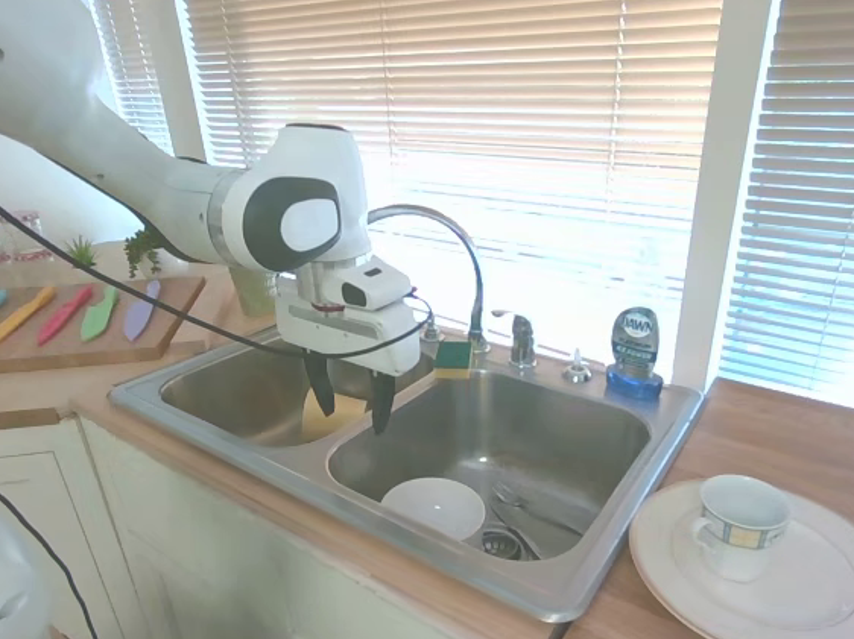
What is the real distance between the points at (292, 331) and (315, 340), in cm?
4.0
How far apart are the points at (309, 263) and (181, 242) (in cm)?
12.4
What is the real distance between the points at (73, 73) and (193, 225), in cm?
19.5
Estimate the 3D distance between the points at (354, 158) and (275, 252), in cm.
14.0
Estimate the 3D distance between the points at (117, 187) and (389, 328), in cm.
27.2
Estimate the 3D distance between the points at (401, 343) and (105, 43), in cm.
35.4
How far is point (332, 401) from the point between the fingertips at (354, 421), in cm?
4.3
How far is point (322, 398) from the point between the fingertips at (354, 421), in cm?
5.0
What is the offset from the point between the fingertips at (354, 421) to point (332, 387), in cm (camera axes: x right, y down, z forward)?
-3.1, -4.2, 0.9
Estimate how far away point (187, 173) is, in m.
0.563
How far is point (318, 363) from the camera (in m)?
0.732
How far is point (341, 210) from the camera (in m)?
0.576
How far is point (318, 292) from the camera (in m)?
0.631
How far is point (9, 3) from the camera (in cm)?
31.9
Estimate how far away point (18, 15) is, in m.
0.324
